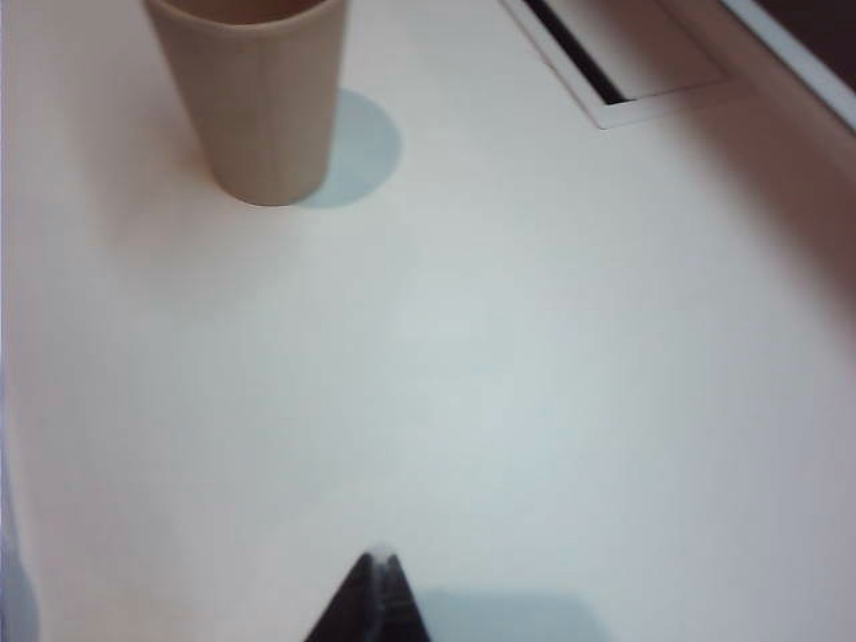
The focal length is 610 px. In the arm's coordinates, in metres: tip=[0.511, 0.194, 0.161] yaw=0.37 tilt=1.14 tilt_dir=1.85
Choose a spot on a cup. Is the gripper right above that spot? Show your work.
Cup: pixel (254, 63)
Where the gripper would land: (333, 633)
Gap right in the picture ≈ -0.050 m
Gap up in the picture ≈ 0.163 m
Picture right, in the arm's axes = (cos(yaw), sin(yaw)) = (cos(0.37), sin(0.37)) = (0.932, 0.362)
Picture up, in the arm's axes = (-sin(yaw), cos(yaw)) = (-0.362, 0.932)
Move = gap right · picture right + gap up · picture up = -0.050 · (0.932, 0.362) + 0.163 · (-0.362, 0.932) = (-0.106, 0.134) m
New position = tip + move = (0.511, 0.194) + (-0.106, 0.134) = (0.405, 0.328) m
Distance to move = √((-0.106)² + 0.134²) = 0.171 m
Lined up (within 0.02 m)? 0.171 ≥ 0.02, so no
